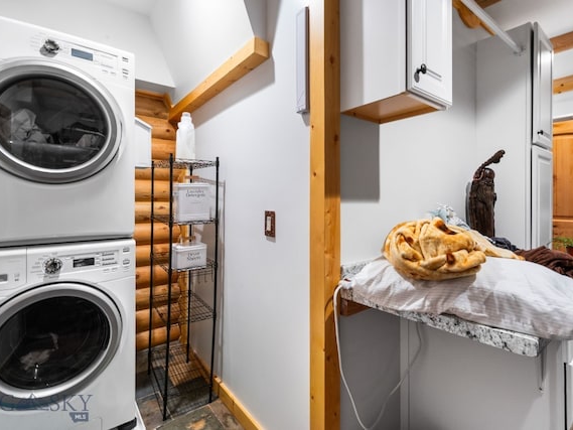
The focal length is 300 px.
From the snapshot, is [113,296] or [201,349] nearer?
[113,296]

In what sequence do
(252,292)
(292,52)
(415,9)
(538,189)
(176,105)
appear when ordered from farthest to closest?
(176,105) > (538,189) > (252,292) > (292,52) > (415,9)

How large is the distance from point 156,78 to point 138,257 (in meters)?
1.48

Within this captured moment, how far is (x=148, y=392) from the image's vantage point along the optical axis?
2.05 m

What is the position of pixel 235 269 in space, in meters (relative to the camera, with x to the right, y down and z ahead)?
(-0.32, 0.34, 1.87)

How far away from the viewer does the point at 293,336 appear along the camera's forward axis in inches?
54.4

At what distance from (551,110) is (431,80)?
1.89 m

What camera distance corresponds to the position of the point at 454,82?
1972mm

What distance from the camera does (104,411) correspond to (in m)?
1.46

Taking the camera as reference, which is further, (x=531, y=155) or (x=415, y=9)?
(x=531, y=155)

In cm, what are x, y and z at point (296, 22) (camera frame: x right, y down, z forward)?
(4, -83, 129)

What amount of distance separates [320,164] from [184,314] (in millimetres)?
2097

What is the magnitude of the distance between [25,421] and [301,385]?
1179 millimetres

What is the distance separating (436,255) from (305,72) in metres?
0.86

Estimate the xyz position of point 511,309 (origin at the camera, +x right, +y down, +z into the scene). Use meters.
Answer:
(0.63, 0.27, 0.83)

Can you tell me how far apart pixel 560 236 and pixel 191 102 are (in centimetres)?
380

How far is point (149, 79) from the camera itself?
2.42m

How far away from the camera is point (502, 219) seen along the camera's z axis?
6.94 ft

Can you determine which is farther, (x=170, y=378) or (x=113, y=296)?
(x=170, y=378)

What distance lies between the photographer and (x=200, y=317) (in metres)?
2.28

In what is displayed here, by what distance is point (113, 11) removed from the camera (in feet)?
7.29

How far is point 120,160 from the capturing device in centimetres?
152

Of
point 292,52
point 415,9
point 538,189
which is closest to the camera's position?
point 415,9
